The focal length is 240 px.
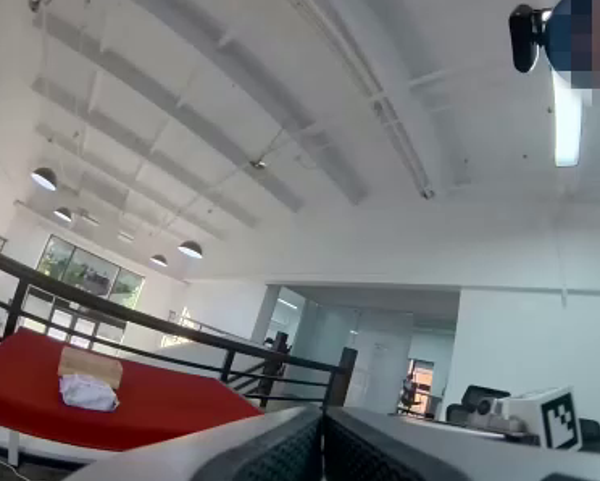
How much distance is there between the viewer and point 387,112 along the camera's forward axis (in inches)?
90.95

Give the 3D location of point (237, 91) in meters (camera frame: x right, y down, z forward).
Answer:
(-0.846, -2.036, 3.109)

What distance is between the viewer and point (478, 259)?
2.285m

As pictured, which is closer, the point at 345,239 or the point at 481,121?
the point at 481,121

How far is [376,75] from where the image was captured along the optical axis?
1990 mm

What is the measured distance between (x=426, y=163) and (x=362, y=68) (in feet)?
4.273

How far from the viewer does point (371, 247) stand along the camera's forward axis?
11.304 feet

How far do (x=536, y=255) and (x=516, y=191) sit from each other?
0.895 m

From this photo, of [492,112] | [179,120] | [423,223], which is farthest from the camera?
[179,120]

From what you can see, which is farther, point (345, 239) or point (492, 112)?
point (345, 239)

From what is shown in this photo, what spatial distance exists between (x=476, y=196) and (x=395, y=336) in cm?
308.0

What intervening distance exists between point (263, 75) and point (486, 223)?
3.131m

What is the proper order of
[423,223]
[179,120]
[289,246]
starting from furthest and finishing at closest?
[289,246] > [179,120] > [423,223]

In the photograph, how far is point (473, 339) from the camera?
193.4 centimetres

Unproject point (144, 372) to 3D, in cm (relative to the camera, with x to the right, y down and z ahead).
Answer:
(-86.7, 67.8, 108.3)

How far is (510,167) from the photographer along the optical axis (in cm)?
227.8

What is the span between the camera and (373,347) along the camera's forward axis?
456.5 centimetres

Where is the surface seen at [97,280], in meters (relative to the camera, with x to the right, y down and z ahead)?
(-6.103, 0.947, 6.156)

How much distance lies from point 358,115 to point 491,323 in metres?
2.733

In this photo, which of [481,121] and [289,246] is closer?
[481,121]

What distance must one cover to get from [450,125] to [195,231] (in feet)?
22.307

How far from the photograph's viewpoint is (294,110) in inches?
120.50

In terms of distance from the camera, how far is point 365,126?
2889 mm
